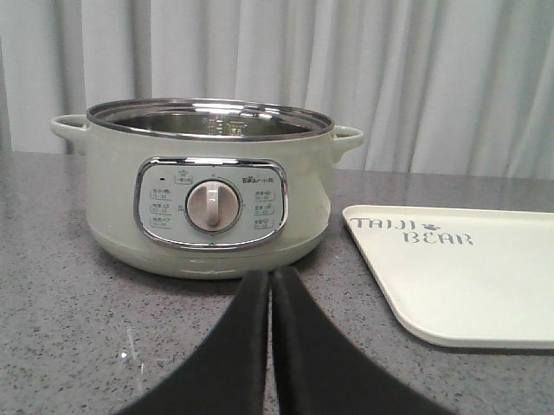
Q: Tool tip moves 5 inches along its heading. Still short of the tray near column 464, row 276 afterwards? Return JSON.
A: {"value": true}
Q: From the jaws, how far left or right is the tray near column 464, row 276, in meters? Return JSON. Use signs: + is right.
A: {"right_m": 0.19}
